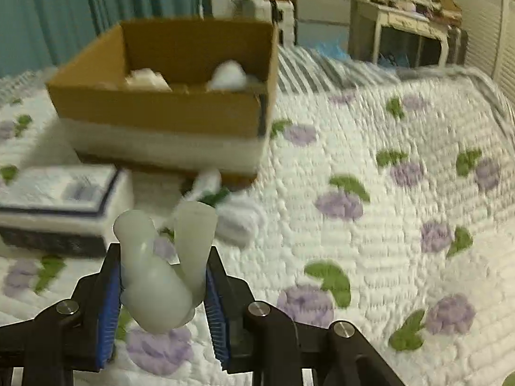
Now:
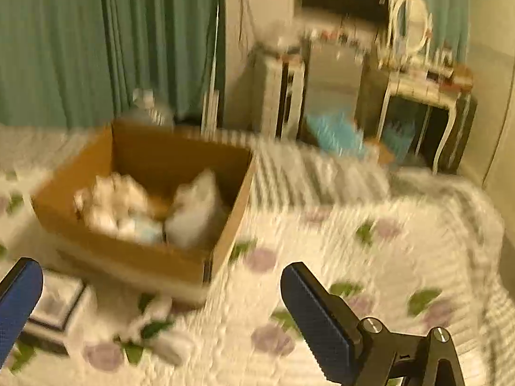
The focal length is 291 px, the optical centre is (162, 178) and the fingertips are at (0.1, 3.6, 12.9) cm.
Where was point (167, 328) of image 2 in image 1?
[223, 200]
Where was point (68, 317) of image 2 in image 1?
[105, 198]
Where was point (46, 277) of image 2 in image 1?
[71, 169]
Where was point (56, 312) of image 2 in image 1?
[88, 197]
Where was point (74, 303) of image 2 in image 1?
[109, 185]
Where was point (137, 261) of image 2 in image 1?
[177, 124]
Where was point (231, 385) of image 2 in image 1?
[311, 257]
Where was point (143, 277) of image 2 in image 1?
[184, 147]
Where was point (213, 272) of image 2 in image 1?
[266, 121]
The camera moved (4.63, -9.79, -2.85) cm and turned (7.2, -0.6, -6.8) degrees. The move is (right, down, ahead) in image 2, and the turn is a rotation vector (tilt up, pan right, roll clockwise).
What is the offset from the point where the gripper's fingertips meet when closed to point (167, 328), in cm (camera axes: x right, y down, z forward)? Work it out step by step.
In image 1: (223, 200)
Lens distortion: too large to triangulate
Estimated depth ≈ 26.8 cm
Right of the camera ≈ 0.5 cm
Down from the camera ≈ 15.3 cm
Offset = (right, down, depth) − fingertips = (0.5, 15.3, 26.8) − (0.1, 3.6, 12.9) = (0.4, 11.7, 13.9) cm
If I closed now, would that point be between the fingertips? no
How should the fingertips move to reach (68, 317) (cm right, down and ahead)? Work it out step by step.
In image 1: (105, 198)
Lens distortion: too large to triangulate
Estimated depth ≈ 25.3 cm
Right of the camera ≈ -9.3 cm
Down from the camera ≈ 13.7 cm
Offset = (right, down, depth) − fingertips = (-9.3, 13.7, 25.3) − (0.1, 3.6, 12.9) = (-9.4, 10.1, 12.4) cm
If I closed now, would that point be between the fingertips? no
